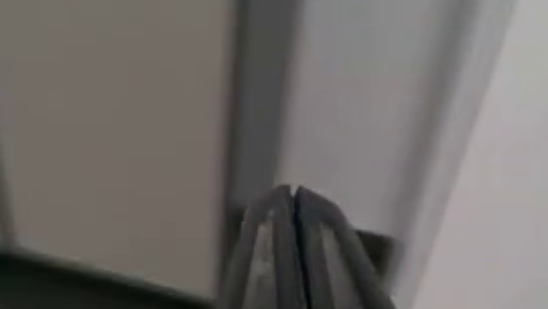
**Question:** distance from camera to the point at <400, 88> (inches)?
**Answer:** ~22 inches.

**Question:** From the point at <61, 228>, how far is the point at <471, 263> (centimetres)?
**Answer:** ~28 centimetres.

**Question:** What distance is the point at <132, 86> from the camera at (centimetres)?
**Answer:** ~39 centimetres.

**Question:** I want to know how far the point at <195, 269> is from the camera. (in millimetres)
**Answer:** ~467 millimetres.

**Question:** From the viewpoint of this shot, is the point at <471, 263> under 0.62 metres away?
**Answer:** Yes.

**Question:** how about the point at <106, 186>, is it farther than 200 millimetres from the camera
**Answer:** Yes.

